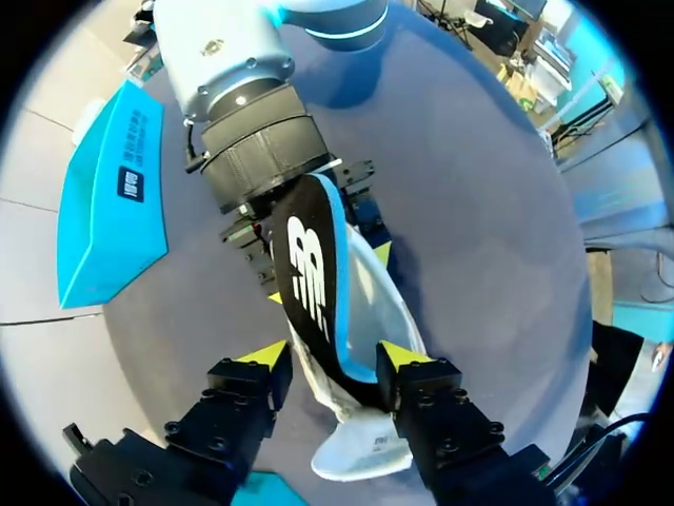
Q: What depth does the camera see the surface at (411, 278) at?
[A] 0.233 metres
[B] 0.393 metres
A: A
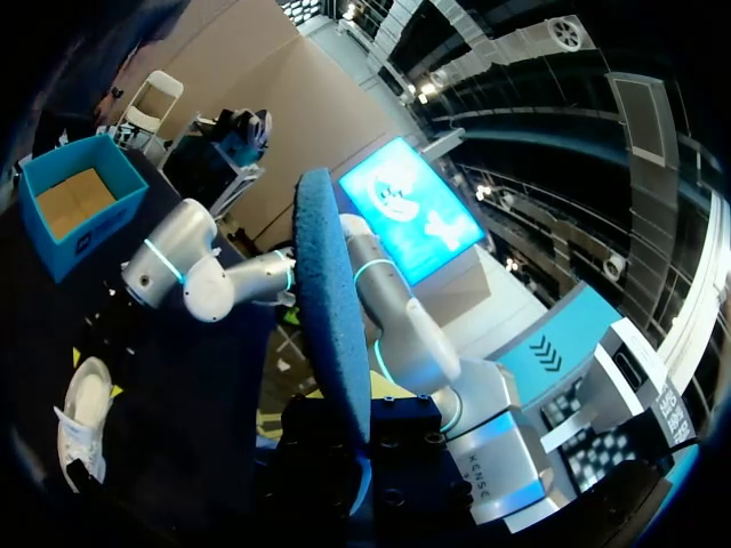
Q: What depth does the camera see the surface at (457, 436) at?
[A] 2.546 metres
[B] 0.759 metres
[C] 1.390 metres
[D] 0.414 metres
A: D
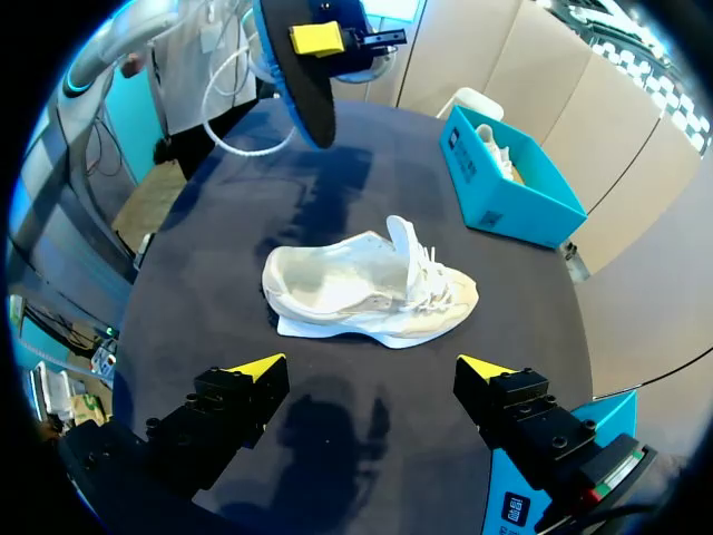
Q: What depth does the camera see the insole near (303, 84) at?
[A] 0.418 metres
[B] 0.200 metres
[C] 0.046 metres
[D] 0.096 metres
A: D
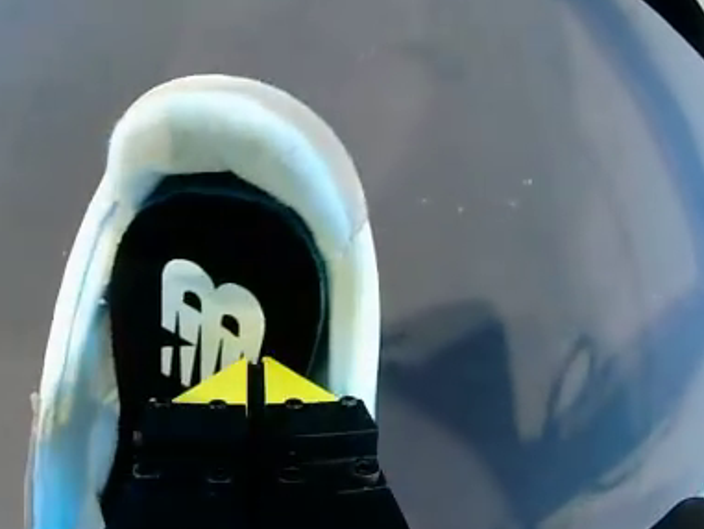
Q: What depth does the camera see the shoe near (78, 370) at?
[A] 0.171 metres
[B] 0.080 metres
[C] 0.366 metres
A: B
